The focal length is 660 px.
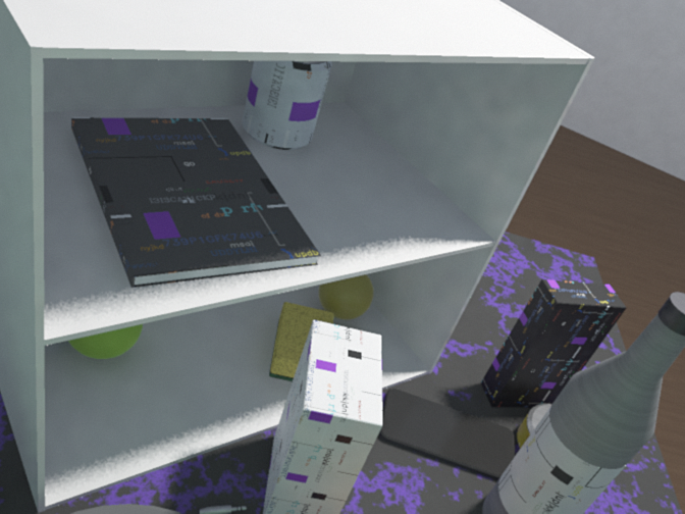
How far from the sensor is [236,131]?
0.709 m

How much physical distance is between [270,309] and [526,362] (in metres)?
0.305

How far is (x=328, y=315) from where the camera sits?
0.771 metres

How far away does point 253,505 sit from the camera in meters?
0.599

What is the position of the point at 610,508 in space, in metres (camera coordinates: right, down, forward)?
(0.288, 0.270, 0.707)

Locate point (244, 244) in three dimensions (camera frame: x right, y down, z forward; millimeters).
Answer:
(-81, -10, 541)

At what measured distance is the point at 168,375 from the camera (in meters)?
0.680

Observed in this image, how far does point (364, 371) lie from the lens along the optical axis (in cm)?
53.4

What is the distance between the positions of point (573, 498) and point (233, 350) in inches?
14.74

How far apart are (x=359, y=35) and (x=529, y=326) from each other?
40.5cm

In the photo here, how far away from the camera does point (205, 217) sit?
55.5 cm

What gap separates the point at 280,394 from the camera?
70.1 cm

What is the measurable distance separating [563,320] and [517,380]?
9.8 cm

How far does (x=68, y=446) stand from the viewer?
590mm

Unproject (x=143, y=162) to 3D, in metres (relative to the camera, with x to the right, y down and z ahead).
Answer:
(-0.180, -0.085, 0.594)

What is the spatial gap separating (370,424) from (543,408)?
33.1cm

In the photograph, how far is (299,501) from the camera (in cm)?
56.0

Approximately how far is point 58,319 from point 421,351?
46.2 cm
